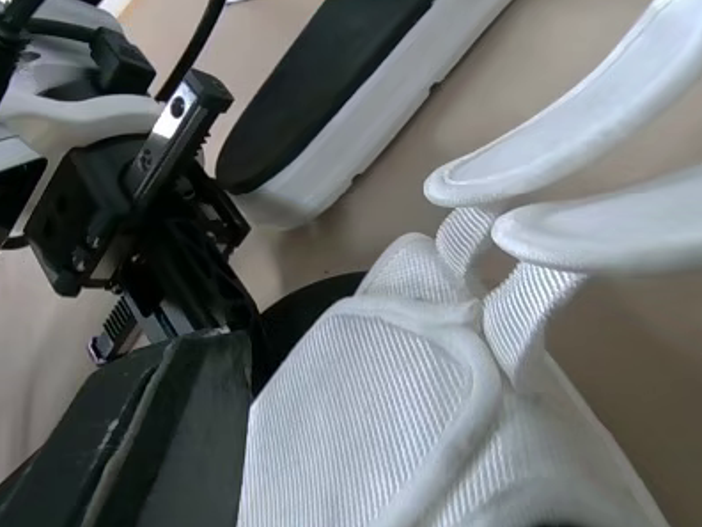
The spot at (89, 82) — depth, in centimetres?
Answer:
approximately 23.2 cm
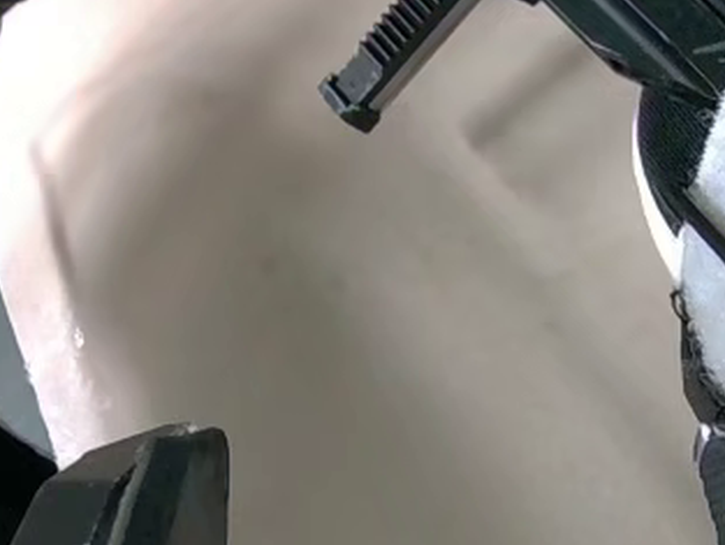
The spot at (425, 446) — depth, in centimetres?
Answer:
approximately 19.8 cm
